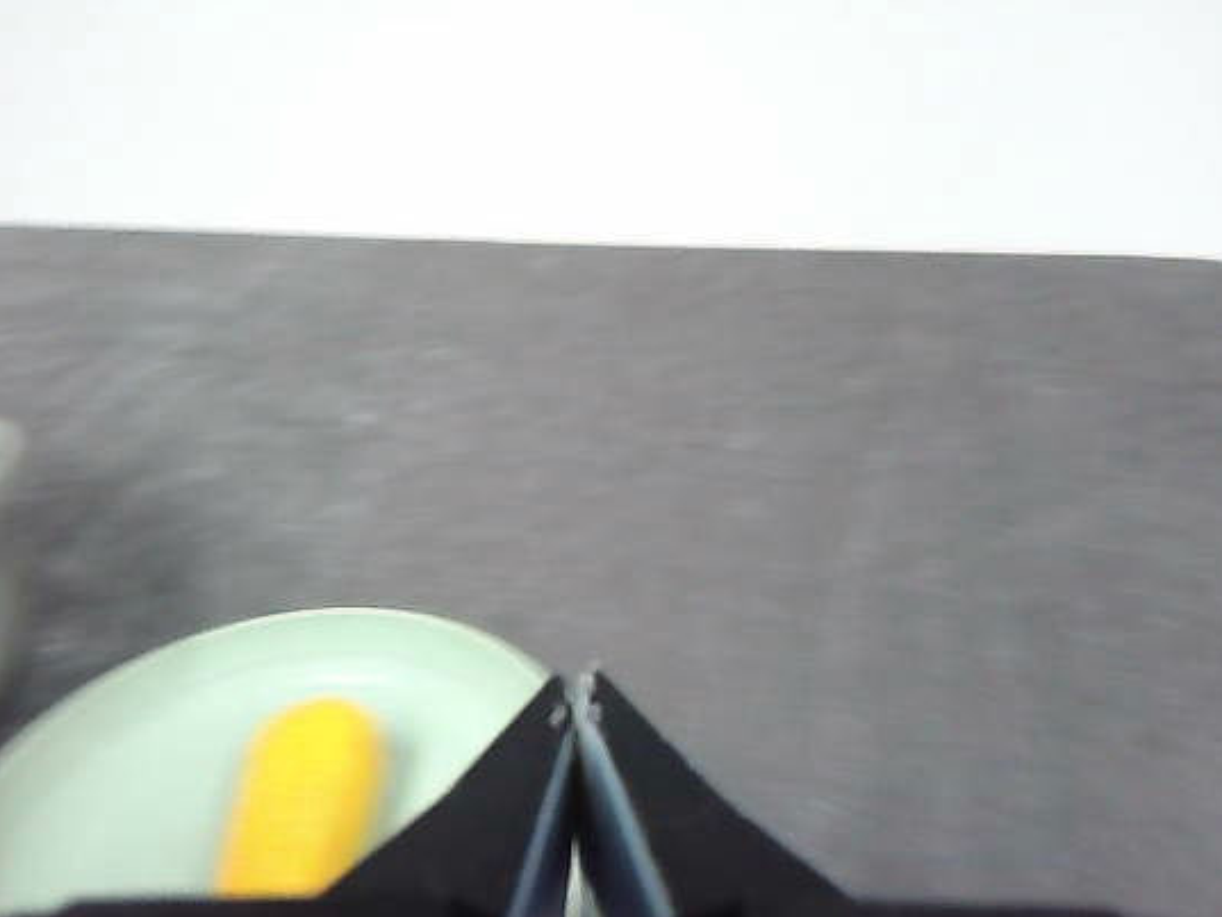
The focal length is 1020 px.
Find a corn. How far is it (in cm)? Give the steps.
Position in the image: (303, 795)
Endpoints: (238, 786), (373, 819)
Size in pixels = sqrt((373 - 238)^2 + (819 - 786)^2) = 139 px
Real size ≈ 4.2 cm
Depth = focal length * real size / size in pixels = 1020 * 4.2 / 139 = 30.8 cm
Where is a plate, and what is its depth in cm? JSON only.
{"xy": [85, 781], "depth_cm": 34.7}
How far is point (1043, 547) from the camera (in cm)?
45.3
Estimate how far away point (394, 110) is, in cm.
75.8
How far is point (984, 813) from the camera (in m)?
0.34
